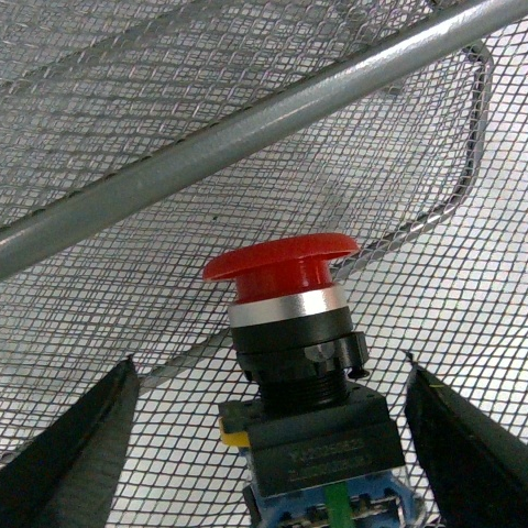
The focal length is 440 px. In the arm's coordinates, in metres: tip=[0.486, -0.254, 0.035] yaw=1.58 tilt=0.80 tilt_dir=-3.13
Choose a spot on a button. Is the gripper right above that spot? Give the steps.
Button: at (287, 265)
Where the gripper would land: (264, 362)
Gap right in the image ≈ 0.004 m
Gap up in the image ≈ 0.022 m
Image right, in the arm's axes = (cos(yaw), sin(yaw)) = (cos(1.58), sin(1.58)) = (-0.009, 1.000)
Image up, in the arm's axes = (-sin(yaw), cos(yaw)) = (-1.000, -0.009)
Move = gap right × image right + gap up × image up = 0.004 × (-0.009, 1.000) + 0.022 × (-1.000, -0.009) = (-0.022, 0.004) m
Target = tip + move = (0.486, -0.254) + (-0.022, 0.004) = (0.464, -0.250) m
Distance to move = √((-0.022)² + 0.004²) = 0.022 m
Lined up (within 0.02 m)? 0.022 ≥ 0.02, so no
